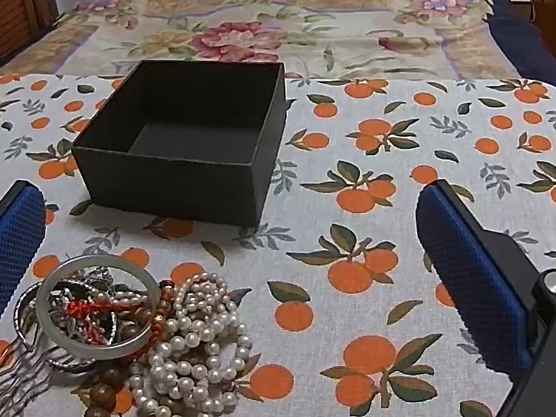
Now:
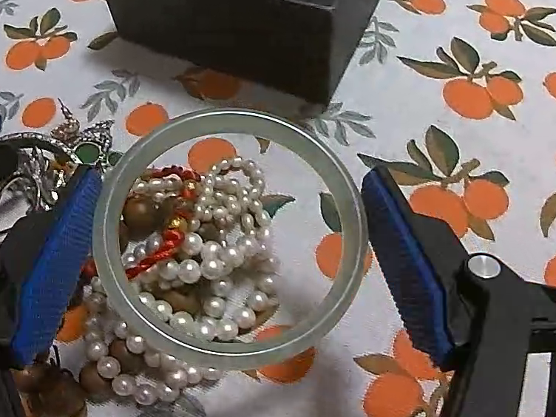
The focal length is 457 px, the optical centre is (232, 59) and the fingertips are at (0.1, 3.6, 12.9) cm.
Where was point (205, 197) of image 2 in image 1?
[180, 298]
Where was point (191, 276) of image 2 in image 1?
[194, 342]
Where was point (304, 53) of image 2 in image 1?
[235, 197]
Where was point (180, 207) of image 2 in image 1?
[161, 306]
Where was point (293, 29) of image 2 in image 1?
[224, 182]
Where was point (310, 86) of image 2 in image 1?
[243, 217]
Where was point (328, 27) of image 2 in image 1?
[249, 177]
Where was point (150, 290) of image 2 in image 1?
[170, 359]
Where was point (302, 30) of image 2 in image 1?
[231, 182]
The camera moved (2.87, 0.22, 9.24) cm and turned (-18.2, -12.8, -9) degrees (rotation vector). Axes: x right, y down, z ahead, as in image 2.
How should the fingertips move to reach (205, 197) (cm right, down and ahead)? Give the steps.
In image 1: (180, 298)
Lens distortion: too large to triangulate
Estimated depth ≈ 16.0 cm
Right of the camera ≈ -1.0 cm
Down from the camera ≈ 5.0 cm
Offset = (right, down, depth) - fingertips = (-1.0, 5.0, 16.0) - (0.1, 3.6, 12.9) = (-1.1, 1.4, 3.1) cm
Would closing now pinch that exact spot? no
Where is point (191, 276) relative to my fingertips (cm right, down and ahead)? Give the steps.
In image 1: (194, 342)
Lens distortion: too large to triangulate
Estimated depth ≈ 13.4 cm
Right of the camera ≈ -1.3 cm
Down from the camera ≈ 6.9 cm
Offset = (right, down, depth) - fingertips = (-1.3, 6.9, 13.4) - (0.1, 3.6, 12.9) = (-1.4, 3.3, 0.5) cm
Would closing now pinch that exact spot? no
